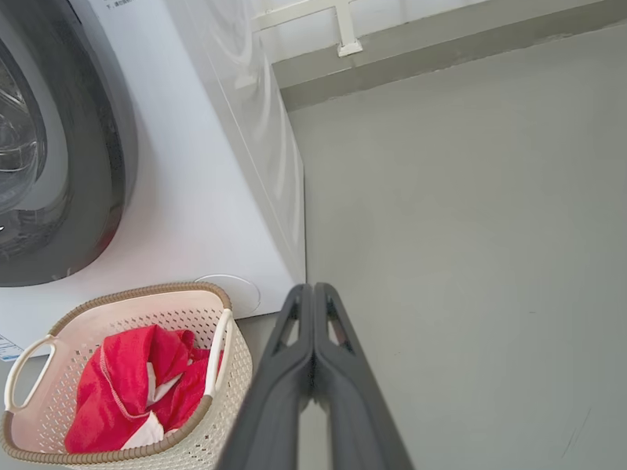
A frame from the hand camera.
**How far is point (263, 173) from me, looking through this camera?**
0.512 m

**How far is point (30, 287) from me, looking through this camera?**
0.548 m

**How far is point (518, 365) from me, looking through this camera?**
0.462 m

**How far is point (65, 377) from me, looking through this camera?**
0.535 m

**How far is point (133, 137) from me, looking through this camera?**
0.386 m

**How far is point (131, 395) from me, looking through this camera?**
0.462 m

